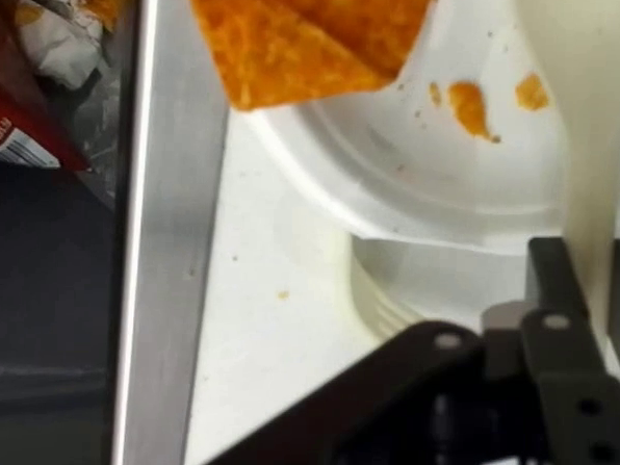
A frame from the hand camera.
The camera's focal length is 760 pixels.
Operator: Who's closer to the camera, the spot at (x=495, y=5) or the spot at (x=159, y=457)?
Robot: the spot at (x=495, y=5)
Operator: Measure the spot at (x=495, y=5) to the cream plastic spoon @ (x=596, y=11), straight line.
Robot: 0.02m
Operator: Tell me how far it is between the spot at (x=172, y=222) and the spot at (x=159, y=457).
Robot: 0.07m
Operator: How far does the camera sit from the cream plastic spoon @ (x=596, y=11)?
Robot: 0.16m
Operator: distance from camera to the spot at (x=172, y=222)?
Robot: 0.18m
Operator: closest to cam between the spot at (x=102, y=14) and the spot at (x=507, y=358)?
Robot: the spot at (x=507, y=358)
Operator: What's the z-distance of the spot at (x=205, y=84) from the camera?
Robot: 0.16m
